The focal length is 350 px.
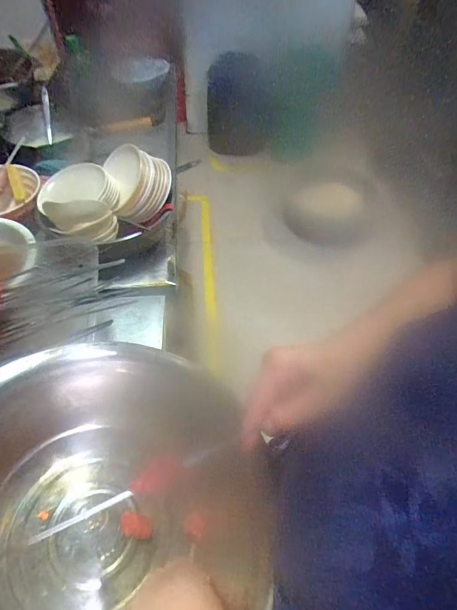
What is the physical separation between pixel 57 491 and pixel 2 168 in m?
0.69

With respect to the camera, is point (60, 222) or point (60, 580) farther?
point (60, 222)

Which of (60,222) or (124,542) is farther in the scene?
(60,222)

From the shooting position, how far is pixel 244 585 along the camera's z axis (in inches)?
15.13

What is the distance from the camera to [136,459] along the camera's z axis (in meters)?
0.43

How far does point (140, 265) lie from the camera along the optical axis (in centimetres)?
68.3

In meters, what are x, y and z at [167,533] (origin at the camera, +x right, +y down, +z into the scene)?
(-0.070, 0.262, 0.402)

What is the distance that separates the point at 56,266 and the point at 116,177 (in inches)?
11.54

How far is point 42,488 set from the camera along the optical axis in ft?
1.27

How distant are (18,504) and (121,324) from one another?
0.31 m

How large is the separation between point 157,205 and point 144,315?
0.26 m

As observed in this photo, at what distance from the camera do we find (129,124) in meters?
1.01

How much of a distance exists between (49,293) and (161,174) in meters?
0.36

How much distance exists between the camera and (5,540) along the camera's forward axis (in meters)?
0.35

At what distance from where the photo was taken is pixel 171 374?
15.47 inches

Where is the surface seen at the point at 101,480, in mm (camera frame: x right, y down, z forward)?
(-149, 205, 410)

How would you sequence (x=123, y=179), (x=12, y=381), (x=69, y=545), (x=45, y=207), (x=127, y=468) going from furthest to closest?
(x=123, y=179)
(x=45, y=207)
(x=127, y=468)
(x=69, y=545)
(x=12, y=381)

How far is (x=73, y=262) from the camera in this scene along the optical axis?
0.53 m

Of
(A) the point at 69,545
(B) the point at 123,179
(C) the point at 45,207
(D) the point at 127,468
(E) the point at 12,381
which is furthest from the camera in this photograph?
(B) the point at 123,179

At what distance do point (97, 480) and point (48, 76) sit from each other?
93.5cm

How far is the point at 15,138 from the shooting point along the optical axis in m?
0.92

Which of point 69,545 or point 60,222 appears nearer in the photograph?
point 69,545

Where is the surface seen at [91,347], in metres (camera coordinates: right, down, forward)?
(-0.140, 0.043, 0.357)
